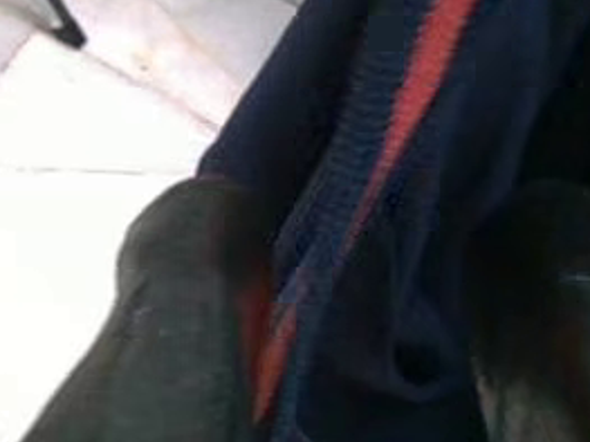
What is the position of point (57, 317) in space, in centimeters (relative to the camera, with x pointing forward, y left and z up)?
(81.8, 21.5, -8.7)

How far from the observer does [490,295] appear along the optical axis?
3.33 inches

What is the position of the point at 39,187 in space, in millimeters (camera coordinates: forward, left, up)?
(900, 256, 34)

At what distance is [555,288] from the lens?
77 mm

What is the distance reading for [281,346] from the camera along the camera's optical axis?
0.293 ft

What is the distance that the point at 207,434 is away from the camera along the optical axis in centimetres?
6.2

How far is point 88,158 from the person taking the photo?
0.933 meters

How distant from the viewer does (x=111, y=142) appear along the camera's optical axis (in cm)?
95.2

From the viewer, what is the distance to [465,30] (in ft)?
0.251

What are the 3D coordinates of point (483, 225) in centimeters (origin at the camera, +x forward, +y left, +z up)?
(8.6, -1.8, 0.0)

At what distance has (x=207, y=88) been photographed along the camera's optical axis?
102.5 centimetres

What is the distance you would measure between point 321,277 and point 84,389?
0.096ft

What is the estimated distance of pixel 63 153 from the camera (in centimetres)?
92.9
